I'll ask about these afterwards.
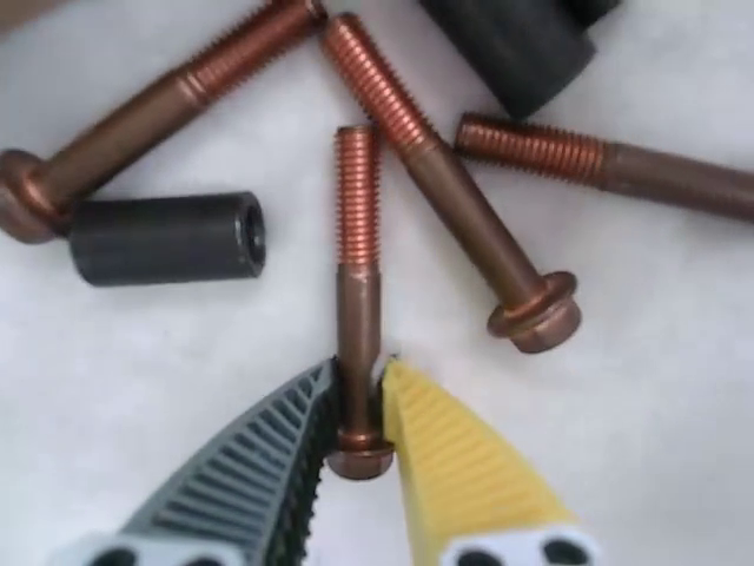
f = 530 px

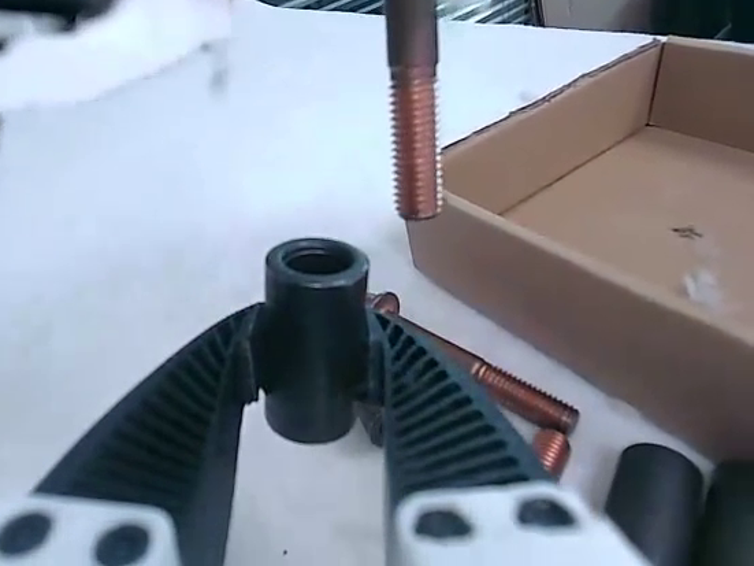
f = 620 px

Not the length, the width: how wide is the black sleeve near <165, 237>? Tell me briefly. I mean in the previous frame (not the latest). About 1.7 cm across.
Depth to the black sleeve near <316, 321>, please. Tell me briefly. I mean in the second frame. Close to 10.9 cm.
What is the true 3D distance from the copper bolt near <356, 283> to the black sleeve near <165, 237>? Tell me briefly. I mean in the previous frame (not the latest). Best guess: 3.8 cm.
